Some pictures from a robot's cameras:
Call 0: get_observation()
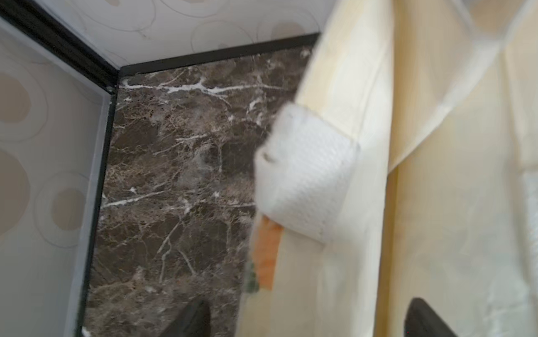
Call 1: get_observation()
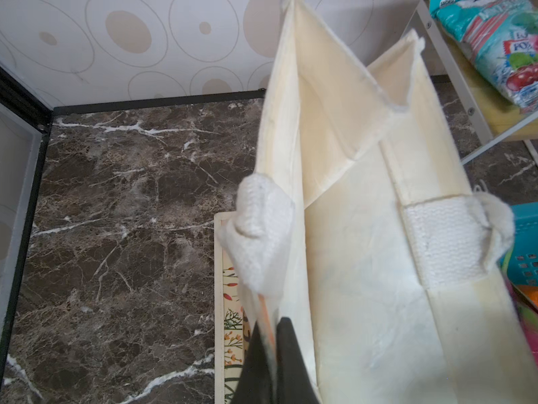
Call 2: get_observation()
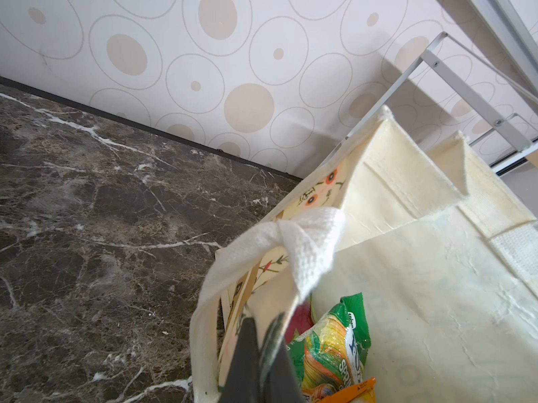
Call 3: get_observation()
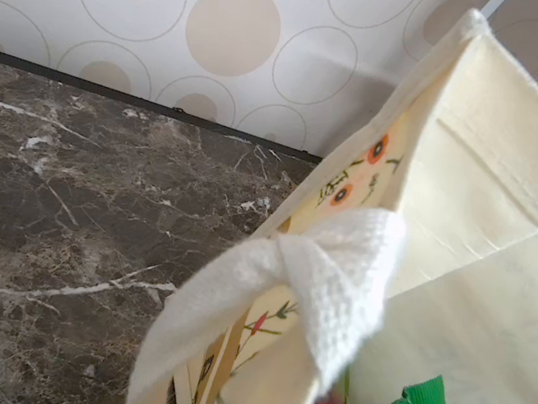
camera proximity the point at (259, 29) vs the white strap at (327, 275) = white strap at (327, 275)
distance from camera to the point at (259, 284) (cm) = 8.9
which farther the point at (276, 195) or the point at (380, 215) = point at (276, 195)
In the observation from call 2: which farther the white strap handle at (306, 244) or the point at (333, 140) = point at (333, 140)
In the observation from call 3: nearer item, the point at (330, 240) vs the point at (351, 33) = point at (330, 240)
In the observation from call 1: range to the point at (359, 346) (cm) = 12.4
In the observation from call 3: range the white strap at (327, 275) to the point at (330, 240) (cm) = 1.0
